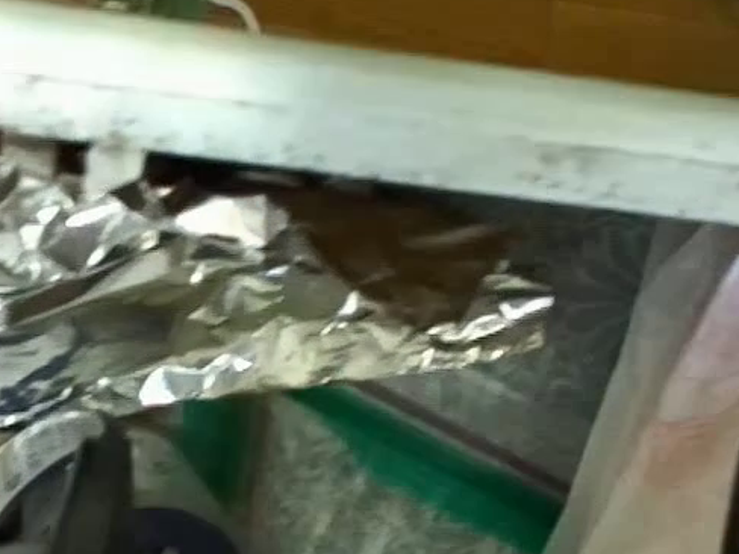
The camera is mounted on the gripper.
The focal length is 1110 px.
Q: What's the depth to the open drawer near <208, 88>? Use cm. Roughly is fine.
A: 18 cm.
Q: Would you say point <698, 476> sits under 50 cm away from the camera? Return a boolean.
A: True
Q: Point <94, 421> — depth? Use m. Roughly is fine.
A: 0.25 m.
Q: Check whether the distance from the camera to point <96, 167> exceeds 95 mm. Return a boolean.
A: True
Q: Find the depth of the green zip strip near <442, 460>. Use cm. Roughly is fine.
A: 30 cm.
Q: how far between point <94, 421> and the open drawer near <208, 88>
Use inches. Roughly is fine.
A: 4 in.
